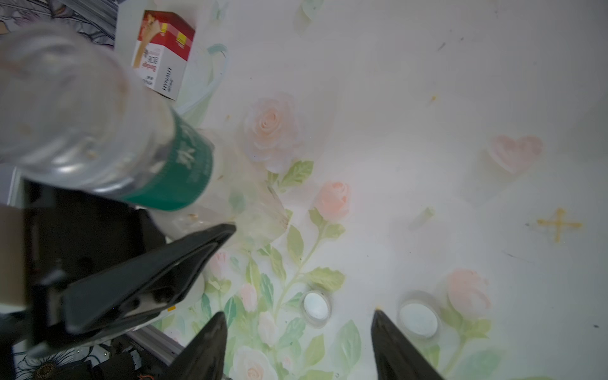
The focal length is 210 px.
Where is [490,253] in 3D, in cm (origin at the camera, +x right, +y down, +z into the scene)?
(18.1, 4.8, 20.0)

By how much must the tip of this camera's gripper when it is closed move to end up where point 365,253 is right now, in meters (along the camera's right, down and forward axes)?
(0.079, 0.010, 0.156)

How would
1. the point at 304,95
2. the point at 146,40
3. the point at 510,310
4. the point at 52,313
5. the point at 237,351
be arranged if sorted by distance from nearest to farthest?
the point at 52,313, the point at 510,310, the point at 304,95, the point at 237,351, the point at 146,40

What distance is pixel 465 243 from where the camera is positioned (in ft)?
0.685

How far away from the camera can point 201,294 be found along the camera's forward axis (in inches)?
14.17

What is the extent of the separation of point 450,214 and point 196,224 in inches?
9.15

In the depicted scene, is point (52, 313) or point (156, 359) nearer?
point (52, 313)

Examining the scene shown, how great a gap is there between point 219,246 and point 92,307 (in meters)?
0.060

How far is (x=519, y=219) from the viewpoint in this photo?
19.2 centimetres

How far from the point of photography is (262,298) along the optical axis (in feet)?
1.032

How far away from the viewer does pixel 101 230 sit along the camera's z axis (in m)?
0.130

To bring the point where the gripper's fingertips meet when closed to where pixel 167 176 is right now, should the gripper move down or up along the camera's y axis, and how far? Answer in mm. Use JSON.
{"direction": "up", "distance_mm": 59}

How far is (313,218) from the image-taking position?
0.284 meters

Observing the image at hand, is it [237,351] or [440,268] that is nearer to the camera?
[440,268]

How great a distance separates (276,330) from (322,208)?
17.4 centimetres

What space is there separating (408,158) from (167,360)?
20.88 inches

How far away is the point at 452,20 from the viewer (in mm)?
224

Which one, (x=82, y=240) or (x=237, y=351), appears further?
(x=237, y=351)

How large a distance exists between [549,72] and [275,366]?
42.7cm

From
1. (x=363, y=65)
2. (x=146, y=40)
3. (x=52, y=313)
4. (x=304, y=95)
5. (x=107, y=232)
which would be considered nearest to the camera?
(x=52, y=313)

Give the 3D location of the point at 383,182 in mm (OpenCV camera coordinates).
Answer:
(99, -17, 246)

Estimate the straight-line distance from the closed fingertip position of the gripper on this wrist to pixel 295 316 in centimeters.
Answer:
21.7

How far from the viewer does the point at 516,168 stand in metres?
0.195

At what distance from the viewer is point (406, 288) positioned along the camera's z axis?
230mm

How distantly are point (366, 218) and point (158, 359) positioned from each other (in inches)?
18.96

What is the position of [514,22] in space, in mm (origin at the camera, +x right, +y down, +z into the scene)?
(204, -156, 201)

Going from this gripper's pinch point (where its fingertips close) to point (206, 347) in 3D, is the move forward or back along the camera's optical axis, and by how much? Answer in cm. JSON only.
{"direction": "back", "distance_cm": 2.2}
